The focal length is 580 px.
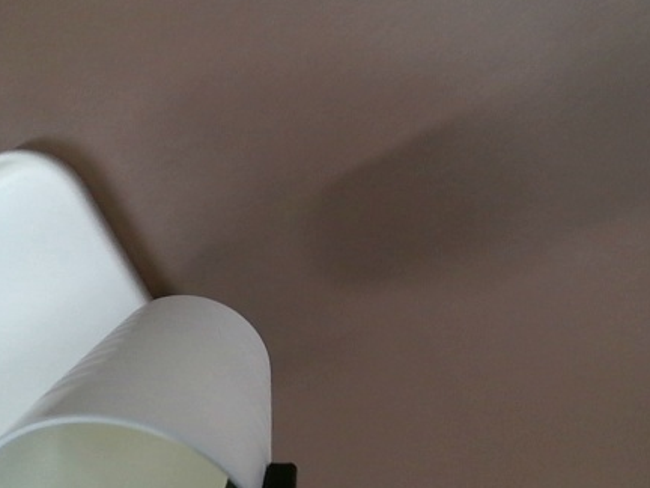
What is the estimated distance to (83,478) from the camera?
164 mm

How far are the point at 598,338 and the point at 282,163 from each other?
0.575 ft

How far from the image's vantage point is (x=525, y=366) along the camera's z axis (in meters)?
0.295

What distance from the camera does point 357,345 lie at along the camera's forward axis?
302 millimetres

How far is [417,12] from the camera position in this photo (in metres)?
0.251

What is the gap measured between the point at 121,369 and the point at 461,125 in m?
0.186

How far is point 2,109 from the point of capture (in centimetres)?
28.4

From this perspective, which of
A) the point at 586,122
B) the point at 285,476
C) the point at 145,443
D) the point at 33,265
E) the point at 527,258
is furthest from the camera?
the point at 33,265

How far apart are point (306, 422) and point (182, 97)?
0.183 m

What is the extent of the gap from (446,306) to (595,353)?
0.252 ft

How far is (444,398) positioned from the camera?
306mm

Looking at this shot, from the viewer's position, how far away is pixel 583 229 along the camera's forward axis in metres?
0.271

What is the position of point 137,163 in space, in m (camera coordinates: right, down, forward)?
(-0.092, -0.039, 0.285)

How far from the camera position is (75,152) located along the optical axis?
0.287m

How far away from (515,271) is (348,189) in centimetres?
8.9

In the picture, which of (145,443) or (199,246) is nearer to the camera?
(145,443)

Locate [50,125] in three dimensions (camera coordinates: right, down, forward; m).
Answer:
(-0.135, -0.058, 0.284)

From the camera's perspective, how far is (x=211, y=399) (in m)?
0.137

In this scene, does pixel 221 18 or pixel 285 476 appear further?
pixel 221 18

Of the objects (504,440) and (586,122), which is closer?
(586,122)

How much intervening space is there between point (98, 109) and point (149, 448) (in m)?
0.169

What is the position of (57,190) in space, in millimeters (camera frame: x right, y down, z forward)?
(-135, -27, 290)

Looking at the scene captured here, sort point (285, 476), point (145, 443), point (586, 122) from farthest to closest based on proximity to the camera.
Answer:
point (586, 122)
point (145, 443)
point (285, 476)
